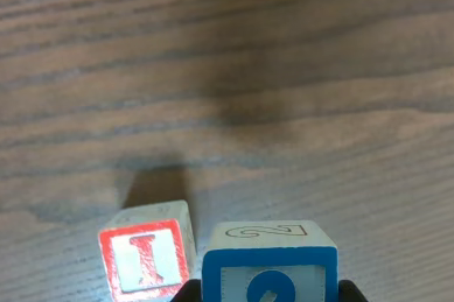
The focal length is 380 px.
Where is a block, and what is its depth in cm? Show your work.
Location: (270, 295)
Edges: (202, 298), (336, 298)
Span in the image = 336 - 202 = 134 px
Actual span ≈ 2.8 cm
Distance = focal length × actual span / span in the image = 380 × 2.8 / 134 = 7.9 cm
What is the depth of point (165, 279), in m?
0.143
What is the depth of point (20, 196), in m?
0.163
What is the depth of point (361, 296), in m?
0.084
